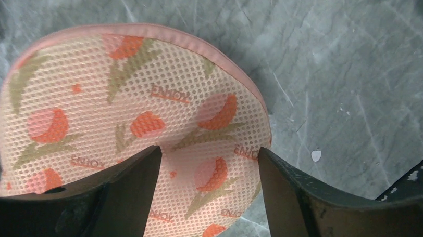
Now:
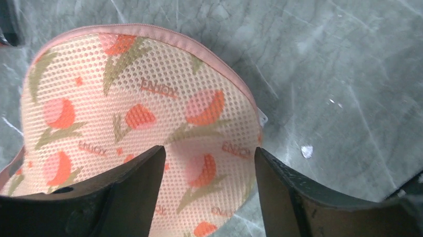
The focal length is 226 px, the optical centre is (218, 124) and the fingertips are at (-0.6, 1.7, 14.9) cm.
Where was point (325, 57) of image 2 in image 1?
[338, 68]
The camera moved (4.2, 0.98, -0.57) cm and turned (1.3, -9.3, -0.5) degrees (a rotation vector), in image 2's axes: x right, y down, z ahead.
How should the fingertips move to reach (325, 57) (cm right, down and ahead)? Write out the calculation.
Match in image 1: (338, 68)
Lens distortion: small
With the camera's turn undone = (338, 68) rotated by (-1.3, 9.3, 0.5) degrees = (390, 69)
Disparity in x = 390 - 325 = 65 px
Pixels from centre = 390 - 218 = 172 px
Depth = (focal length · move right - pixels from centre · move ahead) / disparity = (226 · 4.2 - 172 · (-0.57)) / 65 = (949.2 - (-98.04)) / 65 = 1047.24 / 65 = 16.1 cm
Right of the camera ≈ 7.8 cm
Down from the camera ≈ -4.9 cm
From the fingertips = (right, down, depth) - fingertips = (7.8, -4.9, 16.1) - (-0.6, 1.7, 14.9) = (8.4, -6.6, 1.2) cm
Is that point where the fingertips would close? no
